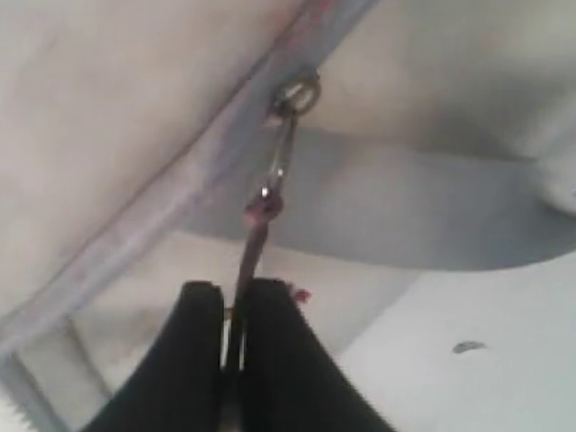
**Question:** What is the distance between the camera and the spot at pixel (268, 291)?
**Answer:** 11.4 cm from the camera.

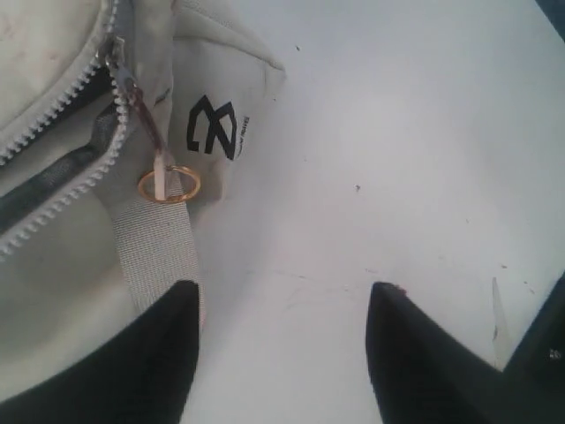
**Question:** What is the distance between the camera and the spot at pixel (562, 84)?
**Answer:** 47.8 cm from the camera.

